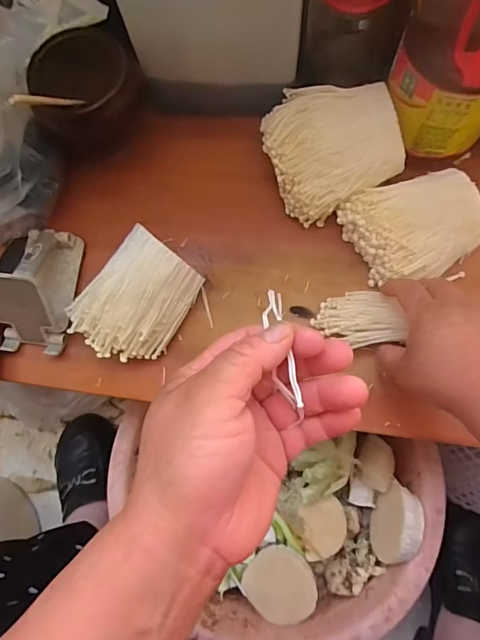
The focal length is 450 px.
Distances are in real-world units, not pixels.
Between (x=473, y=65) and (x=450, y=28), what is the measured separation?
0.03 metres

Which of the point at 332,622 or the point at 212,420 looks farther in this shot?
the point at 332,622

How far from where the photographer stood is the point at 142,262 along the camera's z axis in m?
0.43

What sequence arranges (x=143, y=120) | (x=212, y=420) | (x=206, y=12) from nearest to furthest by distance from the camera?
(x=212, y=420) < (x=206, y=12) < (x=143, y=120)

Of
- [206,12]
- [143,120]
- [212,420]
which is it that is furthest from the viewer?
[143,120]

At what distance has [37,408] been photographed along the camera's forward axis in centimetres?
70.8

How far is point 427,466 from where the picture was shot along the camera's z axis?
53.8 centimetres

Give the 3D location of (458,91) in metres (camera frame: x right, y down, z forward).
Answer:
(0.185, -0.193, 0.379)

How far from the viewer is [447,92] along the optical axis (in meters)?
0.39

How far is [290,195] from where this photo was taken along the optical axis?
0.47 metres

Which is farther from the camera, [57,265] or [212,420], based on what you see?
[57,265]

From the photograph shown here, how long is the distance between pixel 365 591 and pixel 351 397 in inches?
17.10

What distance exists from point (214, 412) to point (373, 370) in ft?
0.96

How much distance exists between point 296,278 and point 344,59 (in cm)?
21.7

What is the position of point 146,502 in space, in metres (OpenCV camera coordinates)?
(-0.040, 0.079, 0.194)

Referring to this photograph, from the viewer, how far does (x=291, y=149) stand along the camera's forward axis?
45.2 centimetres

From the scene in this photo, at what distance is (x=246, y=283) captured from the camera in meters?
0.48

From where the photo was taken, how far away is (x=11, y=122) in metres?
0.39

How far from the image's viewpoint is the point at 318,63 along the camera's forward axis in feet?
1.46

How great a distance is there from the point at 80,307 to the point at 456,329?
13.60 inches

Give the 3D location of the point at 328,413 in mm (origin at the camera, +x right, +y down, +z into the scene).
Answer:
(48, 50, 243)

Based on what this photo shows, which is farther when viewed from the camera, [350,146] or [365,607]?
[365,607]

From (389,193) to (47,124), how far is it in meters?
0.34
